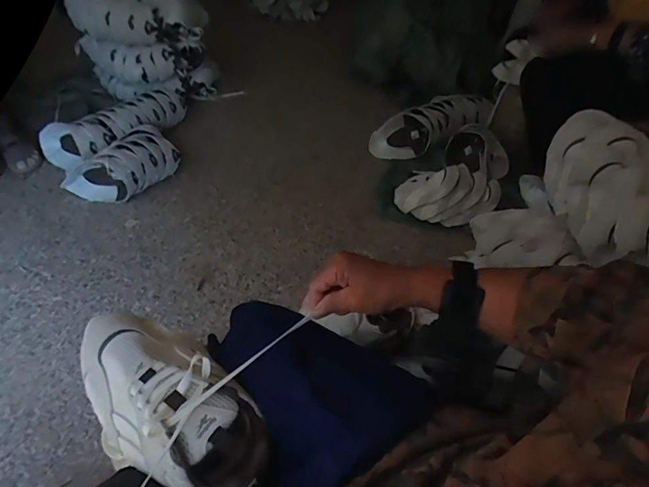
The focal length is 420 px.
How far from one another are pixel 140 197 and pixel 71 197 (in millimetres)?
210

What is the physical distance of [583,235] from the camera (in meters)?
0.678

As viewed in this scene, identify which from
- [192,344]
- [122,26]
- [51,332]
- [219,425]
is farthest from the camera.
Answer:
[122,26]

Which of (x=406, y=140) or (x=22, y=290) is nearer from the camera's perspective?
(x=22, y=290)

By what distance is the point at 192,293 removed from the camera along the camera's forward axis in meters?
1.057

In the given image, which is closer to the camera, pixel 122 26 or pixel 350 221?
pixel 350 221

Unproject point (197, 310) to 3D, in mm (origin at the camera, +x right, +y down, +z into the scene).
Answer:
(-311, 163, 1022)

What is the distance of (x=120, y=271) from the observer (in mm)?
1082

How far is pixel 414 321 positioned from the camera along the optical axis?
415 mm

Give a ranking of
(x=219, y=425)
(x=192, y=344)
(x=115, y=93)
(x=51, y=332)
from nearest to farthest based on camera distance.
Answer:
1. (x=219, y=425)
2. (x=192, y=344)
3. (x=51, y=332)
4. (x=115, y=93)

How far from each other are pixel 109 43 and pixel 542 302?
1701 millimetres

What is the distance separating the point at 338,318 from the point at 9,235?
3.792 ft

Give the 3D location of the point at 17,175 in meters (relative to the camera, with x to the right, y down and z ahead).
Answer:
(-0.990, -0.219, 1.350)

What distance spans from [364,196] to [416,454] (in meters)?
0.991

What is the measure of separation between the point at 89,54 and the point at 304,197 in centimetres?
107.8

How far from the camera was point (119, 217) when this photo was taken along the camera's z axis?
1.235 metres

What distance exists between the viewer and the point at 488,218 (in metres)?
0.790

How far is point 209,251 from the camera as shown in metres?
1.154

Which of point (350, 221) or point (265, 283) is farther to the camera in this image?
point (350, 221)

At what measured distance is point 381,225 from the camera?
1.243 meters

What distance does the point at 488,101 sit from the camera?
1583mm

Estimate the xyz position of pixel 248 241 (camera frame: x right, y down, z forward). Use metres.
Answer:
(-0.214, -0.005, 1.180)

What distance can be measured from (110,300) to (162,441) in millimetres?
738
